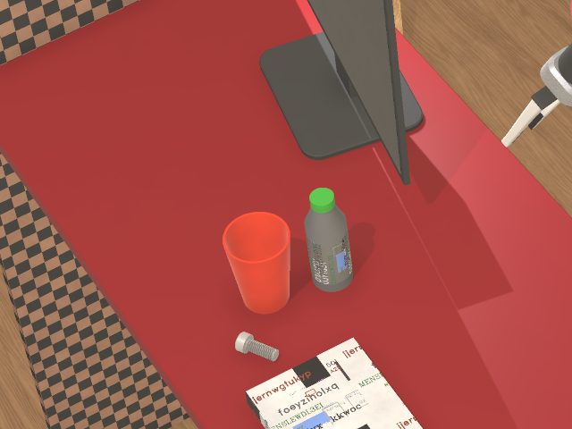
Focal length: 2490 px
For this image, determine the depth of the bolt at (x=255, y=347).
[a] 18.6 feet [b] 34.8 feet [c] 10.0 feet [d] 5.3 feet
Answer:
c
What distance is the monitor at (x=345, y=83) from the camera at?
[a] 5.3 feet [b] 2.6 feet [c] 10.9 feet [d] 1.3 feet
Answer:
c
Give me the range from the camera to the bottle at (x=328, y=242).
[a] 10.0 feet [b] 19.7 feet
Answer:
a
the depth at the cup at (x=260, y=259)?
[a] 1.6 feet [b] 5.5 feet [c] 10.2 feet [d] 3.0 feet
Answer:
c
